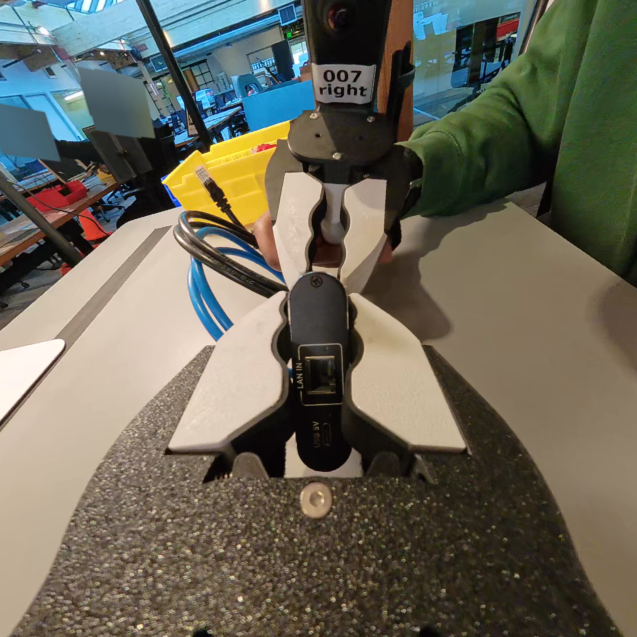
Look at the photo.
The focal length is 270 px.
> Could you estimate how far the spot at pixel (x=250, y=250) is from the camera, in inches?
Approx. 8.5 in
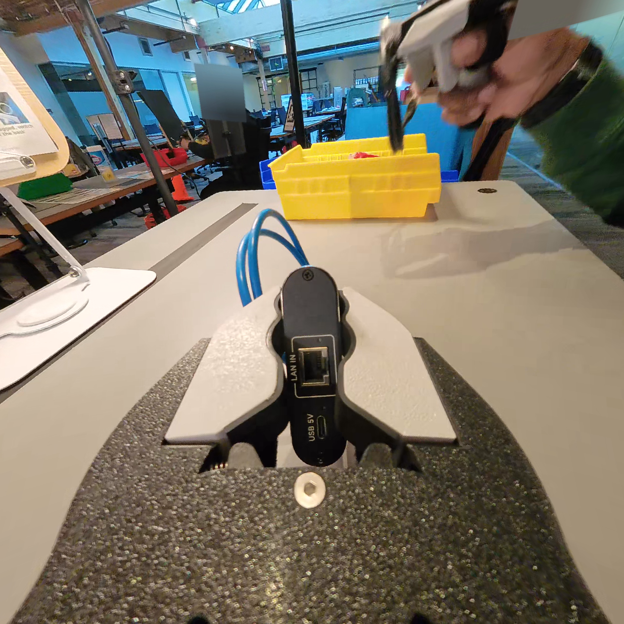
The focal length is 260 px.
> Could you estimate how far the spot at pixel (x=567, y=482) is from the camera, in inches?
Approx. 5.9 in
